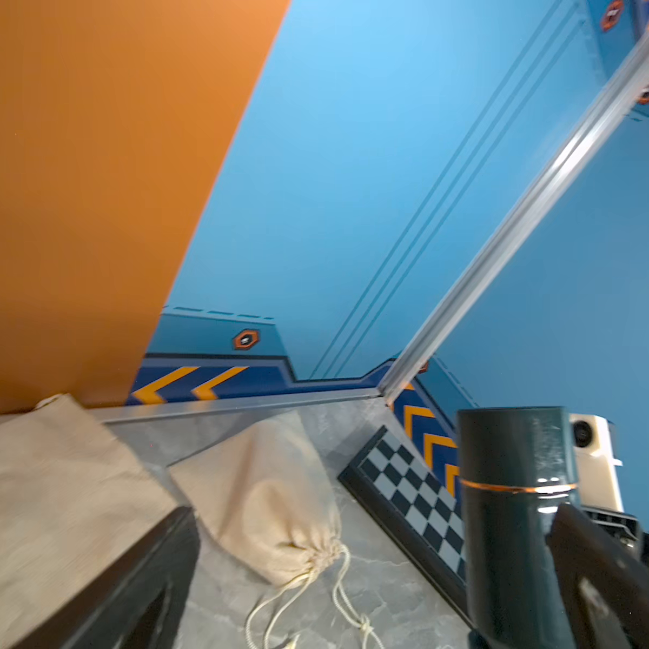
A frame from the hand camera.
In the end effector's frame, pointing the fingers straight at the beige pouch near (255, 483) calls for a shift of 148 mm left and 284 mm down.
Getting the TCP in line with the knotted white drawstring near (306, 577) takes 80 mm left and 351 mm down.
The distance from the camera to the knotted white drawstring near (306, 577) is 419 mm.
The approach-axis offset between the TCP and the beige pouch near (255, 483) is 252 mm.
